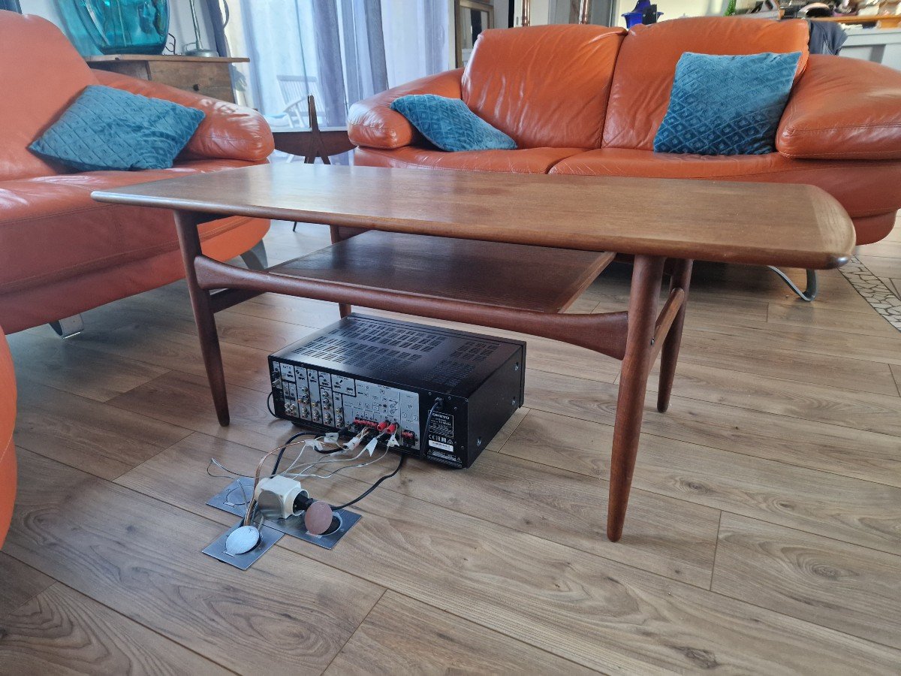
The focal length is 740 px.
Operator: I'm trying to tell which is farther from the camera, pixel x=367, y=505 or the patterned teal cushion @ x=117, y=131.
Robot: patterned teal cushion @ x=117, y=131
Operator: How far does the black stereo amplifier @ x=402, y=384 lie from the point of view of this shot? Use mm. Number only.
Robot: 1253
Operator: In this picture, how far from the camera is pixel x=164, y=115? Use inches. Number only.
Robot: 82.2
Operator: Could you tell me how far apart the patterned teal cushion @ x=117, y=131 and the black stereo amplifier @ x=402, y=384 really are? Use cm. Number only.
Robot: 128.7
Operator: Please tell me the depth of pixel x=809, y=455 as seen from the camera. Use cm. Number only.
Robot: 132.4
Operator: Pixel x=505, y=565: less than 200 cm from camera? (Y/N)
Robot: Y
